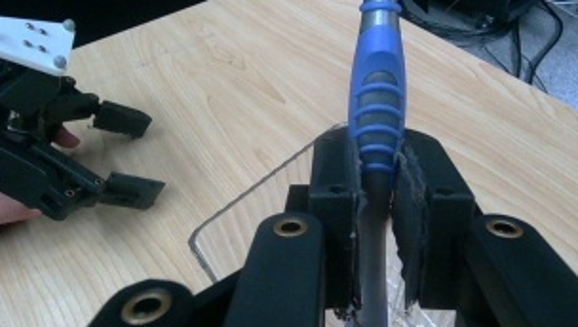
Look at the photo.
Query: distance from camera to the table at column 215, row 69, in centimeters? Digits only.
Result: 44.0
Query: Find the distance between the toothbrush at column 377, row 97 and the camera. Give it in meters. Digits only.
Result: 0.094
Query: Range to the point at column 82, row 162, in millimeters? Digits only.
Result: 365
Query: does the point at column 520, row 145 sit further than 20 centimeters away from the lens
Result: yep
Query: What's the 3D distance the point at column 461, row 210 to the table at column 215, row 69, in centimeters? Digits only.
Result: 39.7
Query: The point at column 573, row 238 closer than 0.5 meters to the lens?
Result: yep
